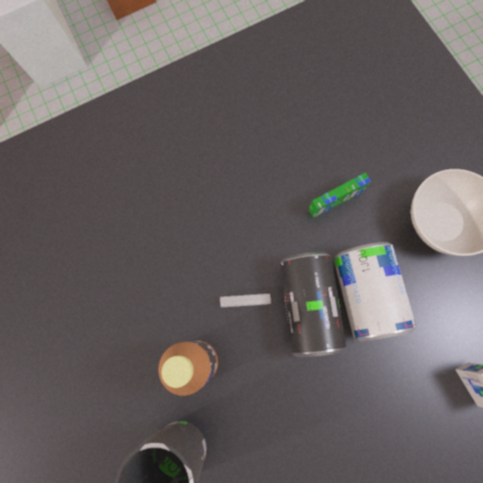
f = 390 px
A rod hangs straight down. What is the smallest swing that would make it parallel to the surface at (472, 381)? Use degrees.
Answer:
0 degrees
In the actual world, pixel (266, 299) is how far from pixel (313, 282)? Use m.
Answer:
0.08 m
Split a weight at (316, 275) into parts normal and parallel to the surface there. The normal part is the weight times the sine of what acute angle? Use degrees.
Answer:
80 degrees
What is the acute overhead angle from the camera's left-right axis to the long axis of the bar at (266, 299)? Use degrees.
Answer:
3 degrees
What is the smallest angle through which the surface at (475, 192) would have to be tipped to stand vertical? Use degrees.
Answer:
29 degrees
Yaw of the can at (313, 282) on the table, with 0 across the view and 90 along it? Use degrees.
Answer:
83 degrees
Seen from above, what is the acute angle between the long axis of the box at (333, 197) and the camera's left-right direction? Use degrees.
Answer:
28 degrees
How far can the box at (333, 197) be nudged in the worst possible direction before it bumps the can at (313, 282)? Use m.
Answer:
0.06 m
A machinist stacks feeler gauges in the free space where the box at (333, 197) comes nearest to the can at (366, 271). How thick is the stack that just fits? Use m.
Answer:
0.06 m
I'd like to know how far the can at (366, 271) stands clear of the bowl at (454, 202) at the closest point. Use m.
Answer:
0.04 m
